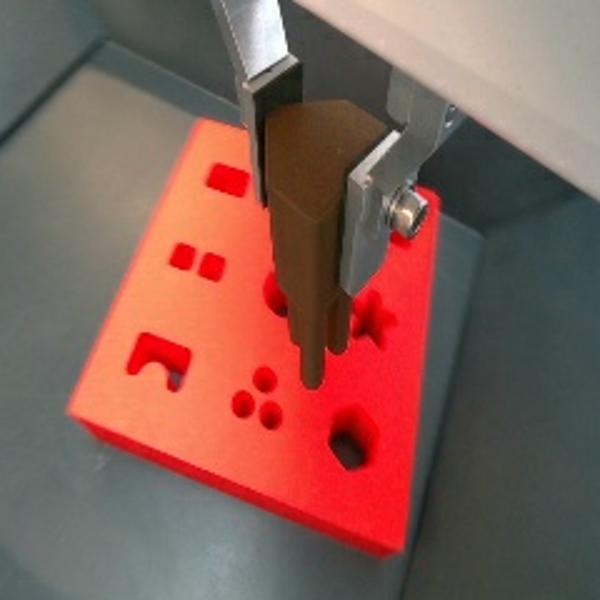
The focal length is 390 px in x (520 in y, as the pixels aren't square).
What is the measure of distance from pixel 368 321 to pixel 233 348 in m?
0.113

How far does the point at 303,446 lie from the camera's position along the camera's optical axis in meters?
0.261

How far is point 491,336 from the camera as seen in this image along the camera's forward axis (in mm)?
331

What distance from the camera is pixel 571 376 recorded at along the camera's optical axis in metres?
0.267

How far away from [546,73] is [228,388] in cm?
24.0

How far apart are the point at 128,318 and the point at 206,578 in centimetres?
15.0

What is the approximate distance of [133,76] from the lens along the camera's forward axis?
0.464 metres

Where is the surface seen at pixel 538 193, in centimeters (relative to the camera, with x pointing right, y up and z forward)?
(21.9, 7.3, 35.6)

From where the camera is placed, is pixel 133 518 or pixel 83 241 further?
pixel 83 241

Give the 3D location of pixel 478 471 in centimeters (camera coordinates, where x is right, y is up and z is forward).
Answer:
(12.8, -9.2, 27.8)

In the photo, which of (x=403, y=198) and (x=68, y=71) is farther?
(x=68, y=71)

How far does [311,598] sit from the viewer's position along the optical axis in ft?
0.887

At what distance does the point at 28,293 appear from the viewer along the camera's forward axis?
34.5 centimetres

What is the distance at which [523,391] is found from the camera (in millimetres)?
286

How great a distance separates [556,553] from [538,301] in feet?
0.492

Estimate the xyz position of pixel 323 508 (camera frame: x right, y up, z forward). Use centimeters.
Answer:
(1.5, -9.9, 24.6)

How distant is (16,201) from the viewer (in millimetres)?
383

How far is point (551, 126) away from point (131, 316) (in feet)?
0.921

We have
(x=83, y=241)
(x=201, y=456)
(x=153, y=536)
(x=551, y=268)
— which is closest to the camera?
(x=201, y=456)

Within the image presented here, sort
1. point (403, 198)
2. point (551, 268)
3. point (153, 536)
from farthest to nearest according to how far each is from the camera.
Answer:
point (551, 268) → point (153, 536) → point (403, 198)

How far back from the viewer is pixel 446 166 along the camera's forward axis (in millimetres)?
380

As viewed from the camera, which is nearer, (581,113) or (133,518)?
(581,113)

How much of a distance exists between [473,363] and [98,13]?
0.515m
